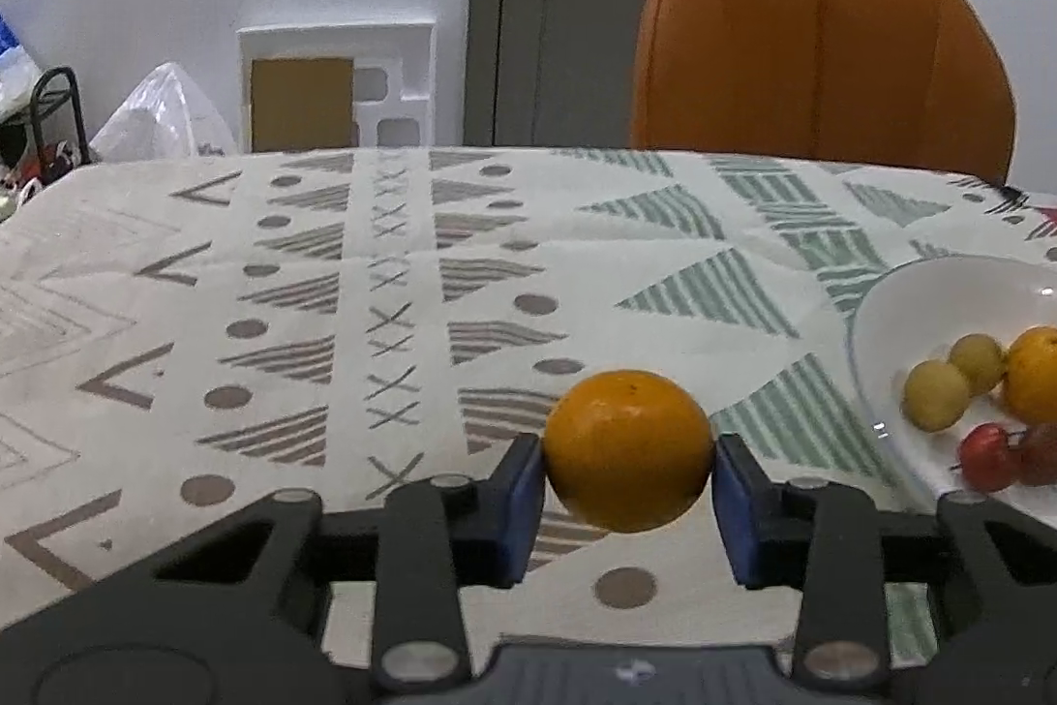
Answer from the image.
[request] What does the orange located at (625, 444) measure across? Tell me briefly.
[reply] 3.2 cm, roughly.
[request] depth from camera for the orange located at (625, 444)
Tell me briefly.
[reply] About 13.0 cm.
